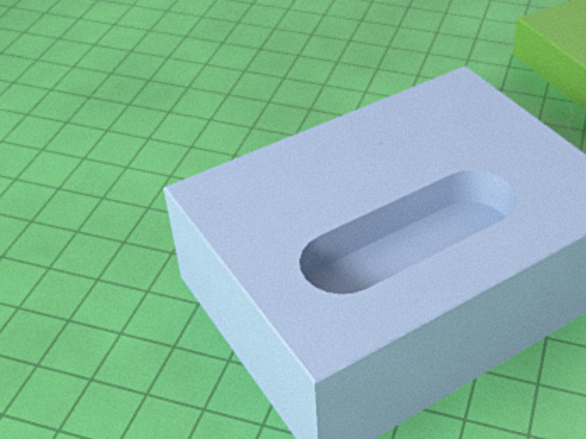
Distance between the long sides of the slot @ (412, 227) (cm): 2 centimeters
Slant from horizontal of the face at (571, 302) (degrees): 90°
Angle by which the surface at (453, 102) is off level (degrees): 0°
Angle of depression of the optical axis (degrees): 43°
